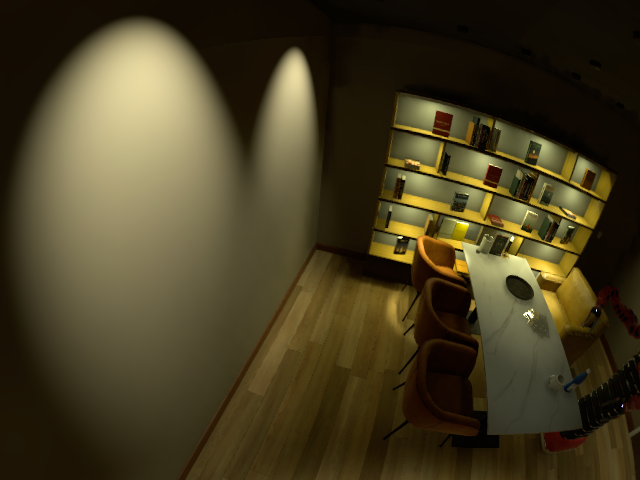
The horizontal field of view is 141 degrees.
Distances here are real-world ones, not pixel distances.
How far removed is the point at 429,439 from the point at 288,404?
110.2cm

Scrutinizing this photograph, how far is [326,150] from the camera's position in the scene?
8.404 feet

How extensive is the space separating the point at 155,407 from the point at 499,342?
6.446 ft

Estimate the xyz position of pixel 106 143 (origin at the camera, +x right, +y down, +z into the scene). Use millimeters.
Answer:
(-584, -264, 505)

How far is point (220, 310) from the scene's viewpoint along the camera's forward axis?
1336mm

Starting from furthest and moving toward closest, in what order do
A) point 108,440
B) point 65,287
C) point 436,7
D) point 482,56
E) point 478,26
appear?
1. point 482,56
2. point 478,26
3. point 436,7
4. point 108,440
5. point 65,287

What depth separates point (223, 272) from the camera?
1299 millimetres

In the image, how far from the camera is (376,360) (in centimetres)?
201.2

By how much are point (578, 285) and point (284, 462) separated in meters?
3.068

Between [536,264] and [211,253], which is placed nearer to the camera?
[211,253]

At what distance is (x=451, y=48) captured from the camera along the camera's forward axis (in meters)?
1.642

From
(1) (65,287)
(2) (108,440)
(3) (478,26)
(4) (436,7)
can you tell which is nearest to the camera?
(1) (65,287)

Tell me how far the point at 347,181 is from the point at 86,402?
2.698m

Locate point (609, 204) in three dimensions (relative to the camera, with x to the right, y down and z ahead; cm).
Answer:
(338.6, -41.5, 163.3)

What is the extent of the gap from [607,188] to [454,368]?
2.506m

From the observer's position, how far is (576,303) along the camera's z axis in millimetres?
1620

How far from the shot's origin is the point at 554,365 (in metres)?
1.085

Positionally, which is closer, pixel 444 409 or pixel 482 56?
pixel 444 409

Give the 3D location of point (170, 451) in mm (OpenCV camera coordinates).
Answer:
(-832, 1176, 928)

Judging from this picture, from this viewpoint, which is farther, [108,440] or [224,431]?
[224,431]

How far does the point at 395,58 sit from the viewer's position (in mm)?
1865

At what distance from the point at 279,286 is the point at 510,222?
2466mm

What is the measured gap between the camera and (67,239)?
44.8 cm
